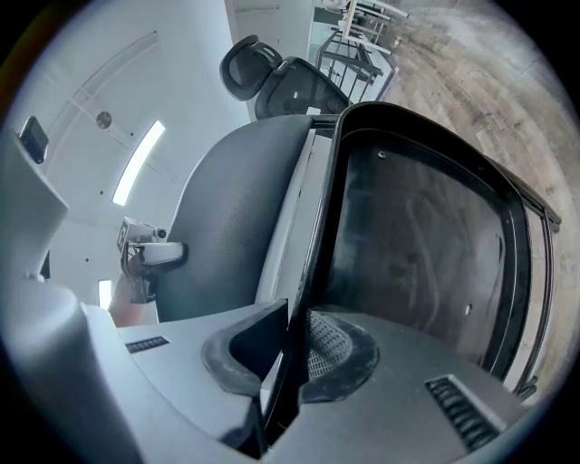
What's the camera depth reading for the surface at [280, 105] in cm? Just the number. 35.6
